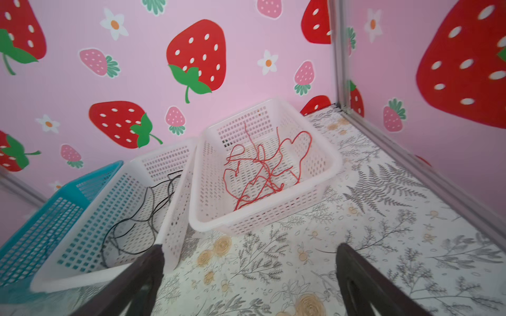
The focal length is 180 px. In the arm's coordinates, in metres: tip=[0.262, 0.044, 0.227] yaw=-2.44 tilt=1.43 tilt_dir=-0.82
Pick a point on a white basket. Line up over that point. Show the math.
White basket: pixel (211, 202)
Where the gripper would land: below the picture
Gap right in the picture ≈ -0.136 m
Gap up in the picture ≈ 0.194 m
Picture right, in the arm's axes = (cos(yaw), sin(yaw)) = (cos(-2.44), sin(-2.44)) = (-0.764, -0.645)
Picture up, in the arm's axes = (-sin(yaw), cos(yaw)) = (0.645, -0.764)
Move = gap right × picture right + gap up × picture up = -0.136 × (-0.764, -0.645) + 0.194 × (0.645, -0.764) = (0.229, -0.060) m
Goal = tip + move = (0.262, 0.044) + (0.229, -0.060) = (0.491, -0.016) m
Length of the move = √(0.229² + (-0.060)²) = 0.237 m
Lined up already (within 0.02 m)? 0.237 ≥ 0.02, so no
